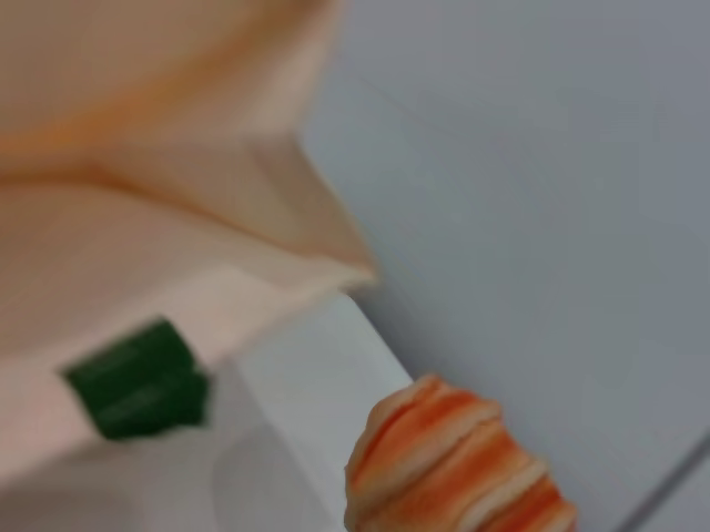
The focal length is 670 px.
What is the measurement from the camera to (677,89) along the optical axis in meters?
0.319

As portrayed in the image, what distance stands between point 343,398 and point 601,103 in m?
0.214

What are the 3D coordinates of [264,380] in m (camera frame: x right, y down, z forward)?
(-0.056, 0.065, 0.383)

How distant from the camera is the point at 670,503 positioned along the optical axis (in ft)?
1.231

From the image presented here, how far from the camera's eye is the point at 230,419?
35.5 centimetres

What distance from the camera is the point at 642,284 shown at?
35.3 centimetres

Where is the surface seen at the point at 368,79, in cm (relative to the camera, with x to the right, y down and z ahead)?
(0.4, -12.2, 43.7)

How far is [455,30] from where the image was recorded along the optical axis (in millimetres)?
396

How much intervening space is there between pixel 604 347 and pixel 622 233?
6.6cm

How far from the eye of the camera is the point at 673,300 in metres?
0.344

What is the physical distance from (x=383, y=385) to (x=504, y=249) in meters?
0.111

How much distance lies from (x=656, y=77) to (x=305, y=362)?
24.3 centimetres

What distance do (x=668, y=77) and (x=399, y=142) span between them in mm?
165

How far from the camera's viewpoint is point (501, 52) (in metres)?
0.380

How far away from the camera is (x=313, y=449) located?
0.358 metres

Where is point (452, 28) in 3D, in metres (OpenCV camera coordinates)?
(0.053, -0.141, 0.397)

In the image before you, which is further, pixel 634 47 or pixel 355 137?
pixel 355 137

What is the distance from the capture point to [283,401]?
14.82 inches

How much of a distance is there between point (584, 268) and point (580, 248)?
1.1 centimetres
